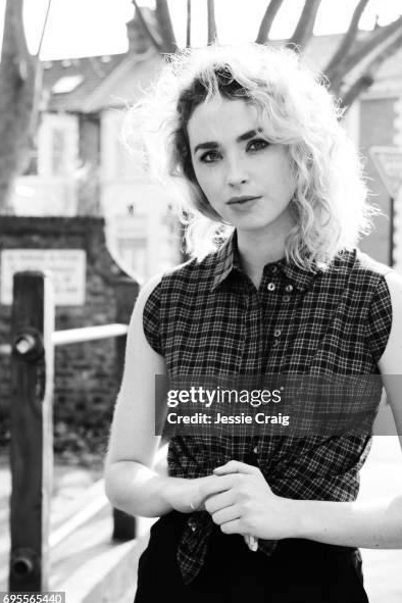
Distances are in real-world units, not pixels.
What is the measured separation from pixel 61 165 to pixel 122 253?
3.53 metres

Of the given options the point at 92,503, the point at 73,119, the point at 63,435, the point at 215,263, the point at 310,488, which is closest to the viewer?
the point at 310,488

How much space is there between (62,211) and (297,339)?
65.5 ft

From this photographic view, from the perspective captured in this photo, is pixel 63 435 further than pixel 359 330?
Yes

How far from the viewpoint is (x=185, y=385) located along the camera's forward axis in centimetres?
146

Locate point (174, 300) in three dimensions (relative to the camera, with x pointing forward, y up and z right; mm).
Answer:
(1540, 2, -55)

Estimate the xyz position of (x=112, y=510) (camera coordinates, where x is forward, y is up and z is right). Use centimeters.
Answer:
(359, -104, -44)

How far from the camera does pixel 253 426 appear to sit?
138 cm

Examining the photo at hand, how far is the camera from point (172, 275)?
5.20 ft

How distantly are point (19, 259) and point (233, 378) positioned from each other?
5.74 m

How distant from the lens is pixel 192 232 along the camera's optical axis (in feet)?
5.84

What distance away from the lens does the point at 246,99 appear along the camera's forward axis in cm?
141

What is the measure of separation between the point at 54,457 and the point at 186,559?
4697 millimetres

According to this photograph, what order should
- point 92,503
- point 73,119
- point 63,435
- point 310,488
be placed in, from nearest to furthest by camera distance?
point 310,488
point 92,503
point 63,435
point 73,119

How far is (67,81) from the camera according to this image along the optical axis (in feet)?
79.0

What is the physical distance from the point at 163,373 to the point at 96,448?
4740 mm

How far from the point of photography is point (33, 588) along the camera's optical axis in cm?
234

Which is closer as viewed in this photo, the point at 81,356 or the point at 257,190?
the point at 257,190

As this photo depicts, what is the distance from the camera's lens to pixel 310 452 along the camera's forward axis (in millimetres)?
1345

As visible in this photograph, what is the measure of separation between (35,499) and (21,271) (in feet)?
2.41

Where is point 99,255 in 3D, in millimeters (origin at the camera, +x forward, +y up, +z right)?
(6682, 423, -935)

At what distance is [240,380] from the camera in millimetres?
1415

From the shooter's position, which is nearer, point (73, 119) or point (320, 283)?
point (320, 283)
